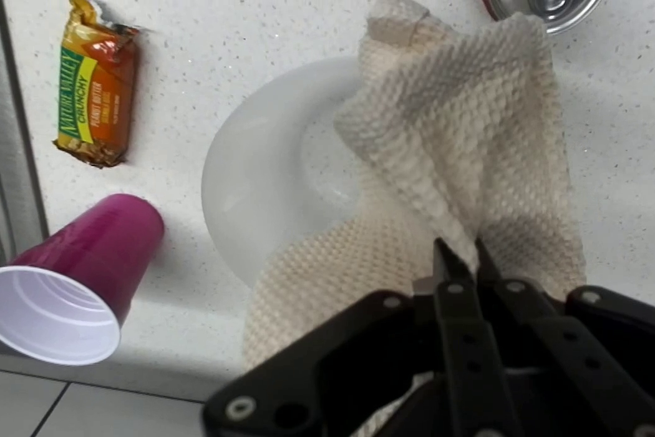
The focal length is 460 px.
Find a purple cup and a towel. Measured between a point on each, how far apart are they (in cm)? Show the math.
Purple cup: at (52, 300), depth ≈ 34.6 cm
Towel: at (449, 122), depth ≈ 15.7 cm
Offset in the image plane ≈ 28.8 cm
Depth offset = 34.6 − 15.7 = 18.9 cm
Total distance = √(offset in the image plane² + depth offset²) = √(28.8² + 18.9²) = 34.4 cm
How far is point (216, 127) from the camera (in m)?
0.35
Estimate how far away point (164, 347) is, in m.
0.50
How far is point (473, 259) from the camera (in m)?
0.15
